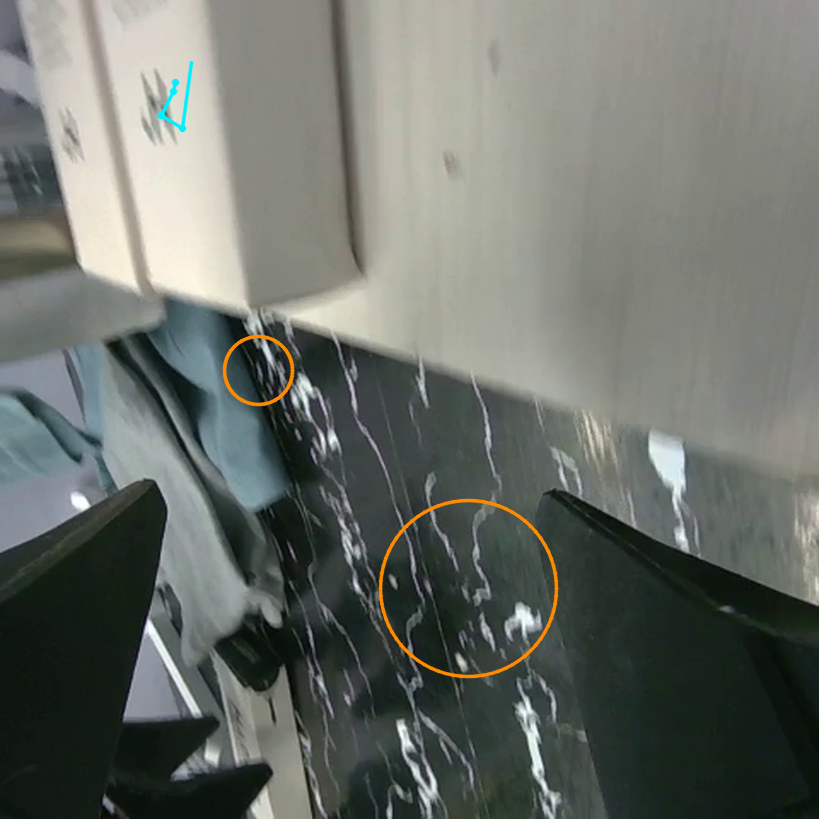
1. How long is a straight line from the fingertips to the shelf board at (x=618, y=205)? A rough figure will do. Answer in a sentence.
The distance separating the shelf board at (x=618, y=205) from the fingertips is 0.08 meters.
